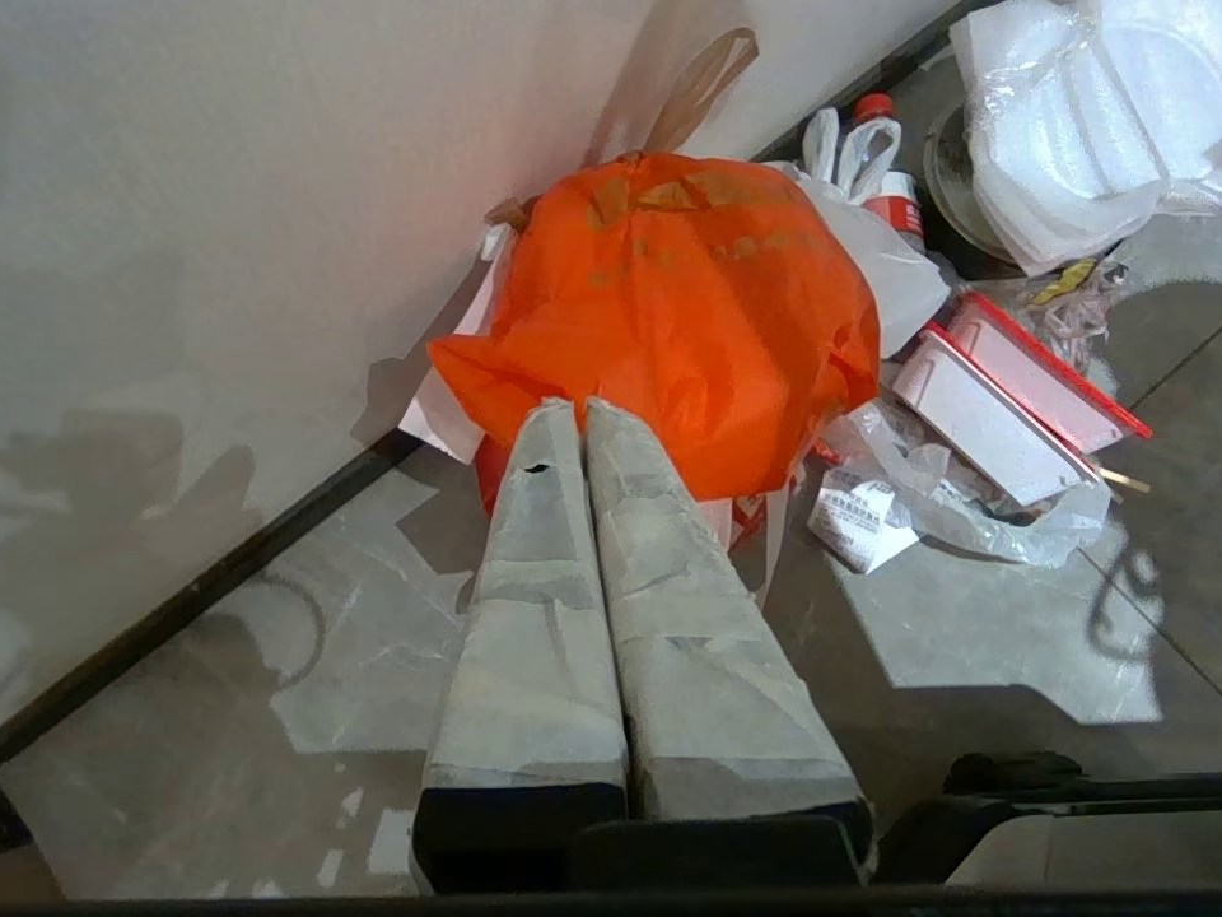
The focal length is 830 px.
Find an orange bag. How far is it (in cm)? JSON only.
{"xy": [672, 305], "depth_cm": 41.8}
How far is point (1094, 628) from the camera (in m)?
0.674
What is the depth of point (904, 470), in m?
0.639
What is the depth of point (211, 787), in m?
0.652
